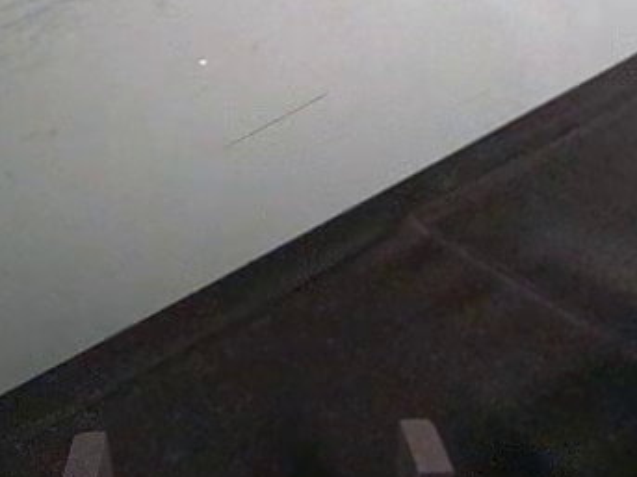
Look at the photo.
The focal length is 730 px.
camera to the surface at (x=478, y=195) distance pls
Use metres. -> ~0.432 m.
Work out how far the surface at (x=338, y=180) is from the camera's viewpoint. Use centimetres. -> ~81.5 cm.
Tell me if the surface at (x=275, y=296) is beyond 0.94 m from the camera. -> No.
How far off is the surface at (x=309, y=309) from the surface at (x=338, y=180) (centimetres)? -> ~43.3 cm.
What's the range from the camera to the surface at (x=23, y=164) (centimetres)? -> ~65.1 cm.
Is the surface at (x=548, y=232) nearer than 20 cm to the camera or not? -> No.
